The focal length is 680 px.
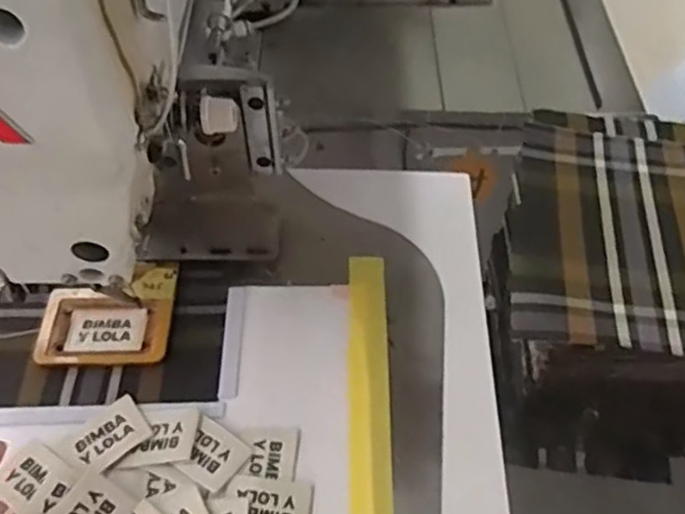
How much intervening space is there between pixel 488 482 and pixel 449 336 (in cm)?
10.1

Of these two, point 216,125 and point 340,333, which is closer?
point 216,125

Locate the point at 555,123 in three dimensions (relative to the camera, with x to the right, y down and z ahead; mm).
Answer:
(142, -89, 450)

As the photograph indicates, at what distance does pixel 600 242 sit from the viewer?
1.279ft

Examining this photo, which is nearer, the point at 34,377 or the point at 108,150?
the point at 108,150

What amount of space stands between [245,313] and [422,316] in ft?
0.388

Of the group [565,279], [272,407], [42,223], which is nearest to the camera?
[42,223]

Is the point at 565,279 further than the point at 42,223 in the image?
Yes

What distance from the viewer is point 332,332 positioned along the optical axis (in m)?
0.443

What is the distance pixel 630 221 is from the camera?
400 mm

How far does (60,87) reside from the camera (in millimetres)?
265

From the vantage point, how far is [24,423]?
0.401m

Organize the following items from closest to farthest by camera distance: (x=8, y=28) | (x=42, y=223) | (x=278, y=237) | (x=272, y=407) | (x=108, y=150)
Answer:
1. (x=8, y=28)
2. (x=108, y=150)
3. (x=42, y=223)
4. (x=272, y=407)
5. (x=278, y=237)

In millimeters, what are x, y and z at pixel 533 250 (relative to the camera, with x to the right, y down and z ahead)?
(110, -3, 386)

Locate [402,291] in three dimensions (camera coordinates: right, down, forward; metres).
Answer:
(0.042, 0.024, 0.467)

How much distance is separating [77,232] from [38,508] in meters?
0.149

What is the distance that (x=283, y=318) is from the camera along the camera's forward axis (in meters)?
0.451

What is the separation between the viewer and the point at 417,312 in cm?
45.7

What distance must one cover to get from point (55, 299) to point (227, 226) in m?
0.122

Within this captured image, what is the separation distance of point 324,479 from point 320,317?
0.111 meters

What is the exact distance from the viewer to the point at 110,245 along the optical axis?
34.3 cm

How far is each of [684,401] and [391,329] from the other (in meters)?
0.198

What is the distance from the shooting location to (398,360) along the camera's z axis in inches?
17.06
